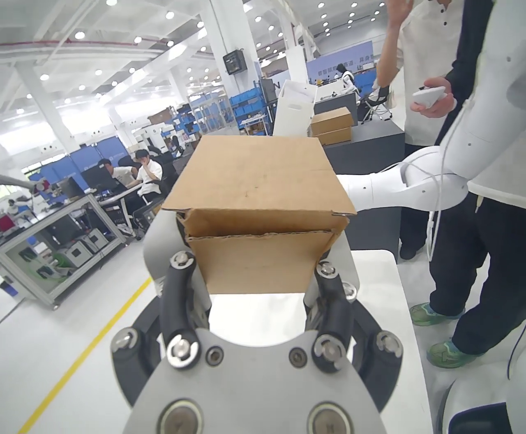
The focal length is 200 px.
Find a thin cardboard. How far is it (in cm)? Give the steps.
Position in the image: (340, 118)
Opposite edges: (310, 126), (351, 115)
Span in pixels = √((351 − 310)² + (126 − 115)²) = 42 px
Actual span ≈ 20.9 cm
Distance = focal length × actual span / span in pixels = 200 × 20.9 / 42 = 99.5 cm
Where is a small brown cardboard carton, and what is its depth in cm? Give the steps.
Position in the image: (260, 207)
Opposite edges: (177, 214), (349, 214)
Span in pixels = 349 − 177 = 172 px
Actual span ≈ 7.6 cm
Distance = focal length × actual span / span in pixels = 200 × 7.6 / 172 = 8.8 cm
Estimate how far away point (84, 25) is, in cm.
436.3
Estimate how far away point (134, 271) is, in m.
2.303
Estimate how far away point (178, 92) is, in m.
6.426
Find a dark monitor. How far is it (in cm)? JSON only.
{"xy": [97, 178], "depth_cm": 261.0}
